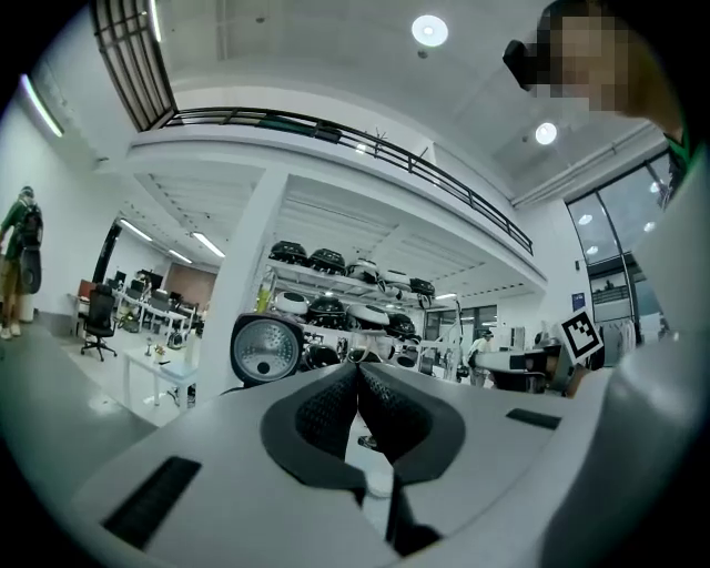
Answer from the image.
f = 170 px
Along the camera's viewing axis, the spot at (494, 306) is 427.2cm out.
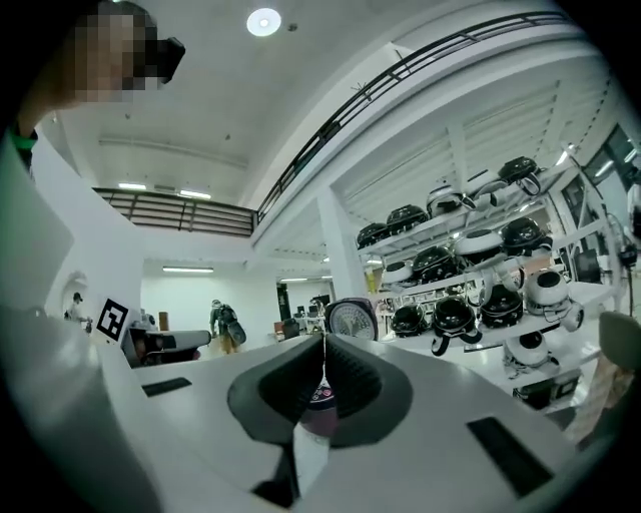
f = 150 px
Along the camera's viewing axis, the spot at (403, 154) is 153.3cm out.
